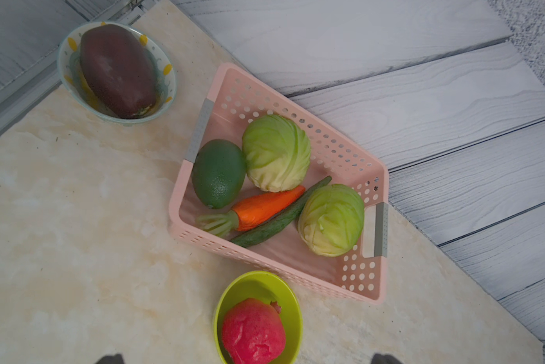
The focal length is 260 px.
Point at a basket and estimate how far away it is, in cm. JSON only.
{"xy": [352, 275], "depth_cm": 37.8}
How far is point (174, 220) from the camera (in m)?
0.248
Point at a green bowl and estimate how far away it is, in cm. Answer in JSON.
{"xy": [258, 284], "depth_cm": 32.2}
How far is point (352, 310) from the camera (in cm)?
41.3
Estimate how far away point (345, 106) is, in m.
0.437
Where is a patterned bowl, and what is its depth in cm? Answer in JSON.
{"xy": [70, 70], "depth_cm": 27.6}
